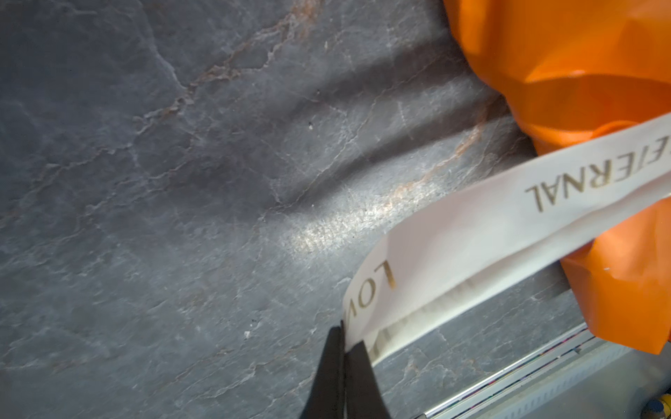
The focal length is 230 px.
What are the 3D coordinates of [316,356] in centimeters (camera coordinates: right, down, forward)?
(-1.8, 10.7, 18.0)

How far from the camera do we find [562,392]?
0.344 meters

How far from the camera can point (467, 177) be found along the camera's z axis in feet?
0.512

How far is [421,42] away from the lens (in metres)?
0.118

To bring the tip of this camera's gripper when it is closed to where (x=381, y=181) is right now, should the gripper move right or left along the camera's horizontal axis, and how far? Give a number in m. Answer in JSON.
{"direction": "right", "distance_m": 0.026}

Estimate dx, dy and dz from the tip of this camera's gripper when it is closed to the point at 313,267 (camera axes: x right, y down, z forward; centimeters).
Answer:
(-1.5, -1.5, 5.6)

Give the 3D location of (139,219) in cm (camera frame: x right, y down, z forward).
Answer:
(-9.6, 0.6, 11.4)

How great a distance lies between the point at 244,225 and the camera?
12.8cm

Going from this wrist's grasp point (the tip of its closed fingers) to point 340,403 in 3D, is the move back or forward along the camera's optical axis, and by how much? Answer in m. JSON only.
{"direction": "back", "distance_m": 0.032}

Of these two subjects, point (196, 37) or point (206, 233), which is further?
point (206, 233)

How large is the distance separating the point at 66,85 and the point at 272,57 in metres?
0.078

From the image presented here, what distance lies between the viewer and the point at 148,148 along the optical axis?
0.104m

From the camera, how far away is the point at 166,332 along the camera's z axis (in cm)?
13.9

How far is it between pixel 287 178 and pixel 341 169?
0.097 feet

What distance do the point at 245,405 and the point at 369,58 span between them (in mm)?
234

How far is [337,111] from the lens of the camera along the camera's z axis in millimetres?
120

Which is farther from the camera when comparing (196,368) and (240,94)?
(196,368)

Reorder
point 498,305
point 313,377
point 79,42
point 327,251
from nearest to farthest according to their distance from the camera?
point 79,42 < point 327,251 < point 313,377 < point 498,305

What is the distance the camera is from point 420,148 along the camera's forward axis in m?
0.139

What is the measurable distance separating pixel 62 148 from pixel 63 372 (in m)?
0.120

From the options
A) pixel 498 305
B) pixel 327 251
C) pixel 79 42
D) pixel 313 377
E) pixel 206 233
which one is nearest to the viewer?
pixel 79 42

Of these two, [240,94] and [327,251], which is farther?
[327,251]

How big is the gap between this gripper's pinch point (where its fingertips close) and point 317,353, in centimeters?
10.1

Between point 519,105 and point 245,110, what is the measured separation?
0.429 feet

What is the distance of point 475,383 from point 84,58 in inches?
15.25

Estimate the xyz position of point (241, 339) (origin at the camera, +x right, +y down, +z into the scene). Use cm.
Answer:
(-6.4, 8.2, 15.5)

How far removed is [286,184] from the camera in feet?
0.414
